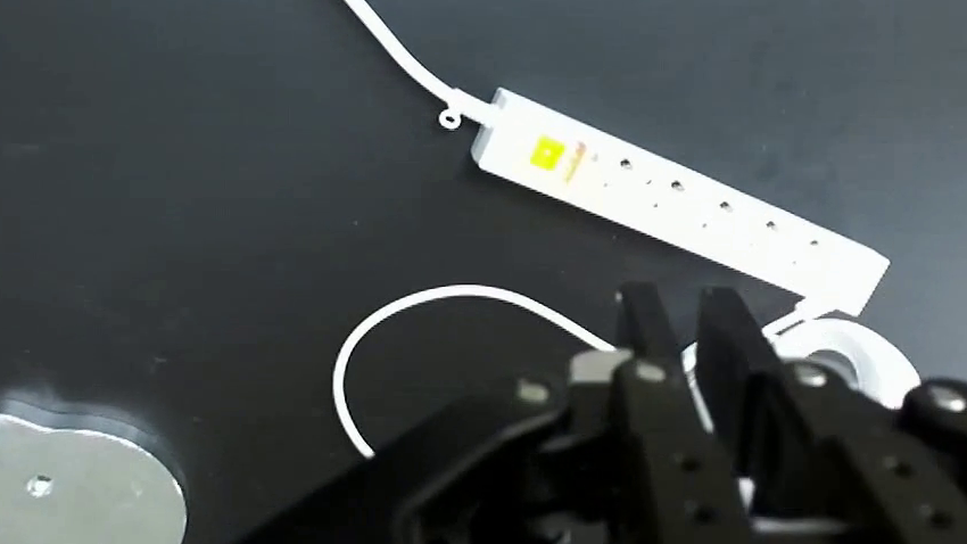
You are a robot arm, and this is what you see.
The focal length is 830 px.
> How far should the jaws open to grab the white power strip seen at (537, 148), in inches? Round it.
Probably around 2 inches.
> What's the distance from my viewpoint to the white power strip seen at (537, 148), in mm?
Roughly 541 millimetres.
